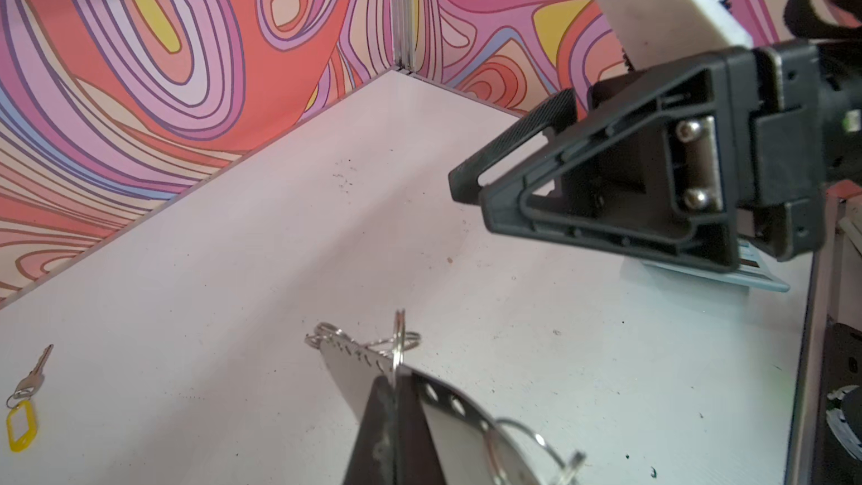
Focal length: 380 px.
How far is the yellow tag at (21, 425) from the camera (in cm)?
37.2
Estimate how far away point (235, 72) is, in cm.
61.4
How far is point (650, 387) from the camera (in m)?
0.35
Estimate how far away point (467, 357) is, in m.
0.38
